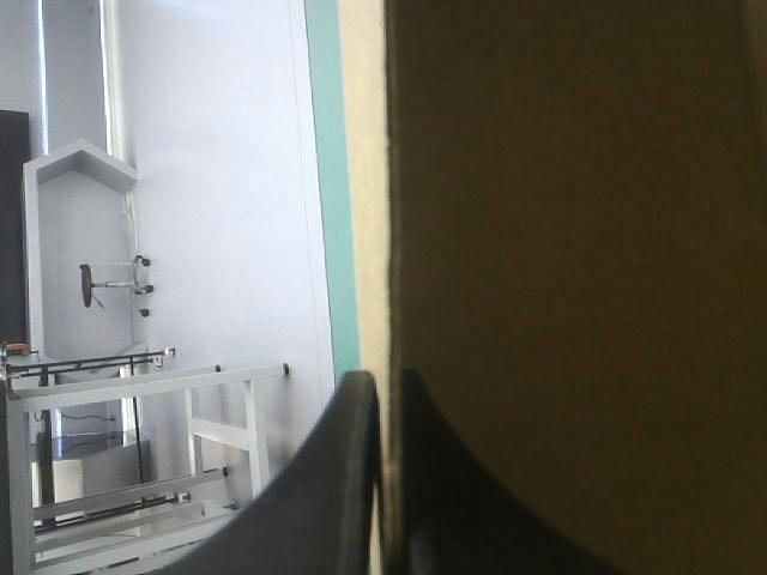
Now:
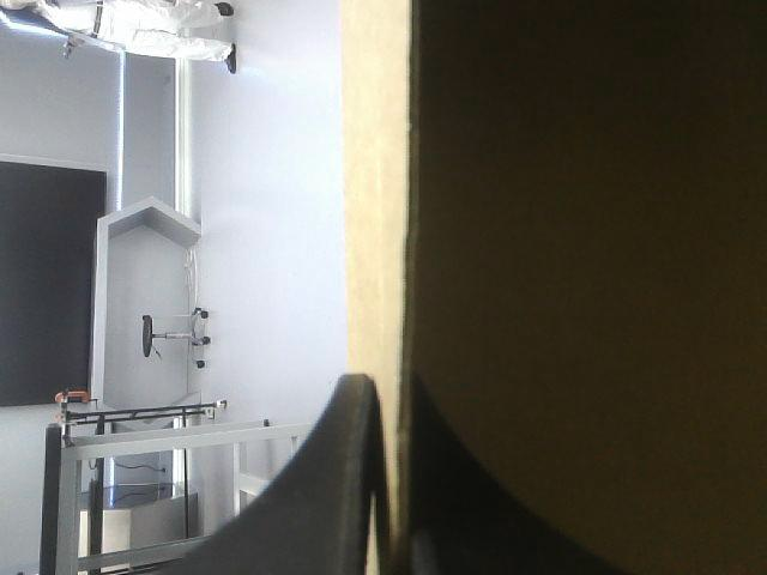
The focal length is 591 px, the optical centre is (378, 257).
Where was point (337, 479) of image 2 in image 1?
on the gripper
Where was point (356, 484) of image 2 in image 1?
on the gripper
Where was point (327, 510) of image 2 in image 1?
on the gripper
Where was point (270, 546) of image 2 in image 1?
on the gripper
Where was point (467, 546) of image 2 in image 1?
on the gripper
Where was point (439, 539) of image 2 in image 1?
on the gripper
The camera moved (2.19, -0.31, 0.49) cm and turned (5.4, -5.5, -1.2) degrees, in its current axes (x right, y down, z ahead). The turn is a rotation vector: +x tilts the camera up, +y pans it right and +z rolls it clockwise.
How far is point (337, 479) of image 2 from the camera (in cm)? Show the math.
Match in image 1: it moves with the camera, so can't triangulate
Depth by eye ≈ 7.8 cm
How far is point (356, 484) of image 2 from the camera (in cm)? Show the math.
Match in image 1: it moves with the camera, so can't triangulate
Depth by eye ≈ 7.7 cm
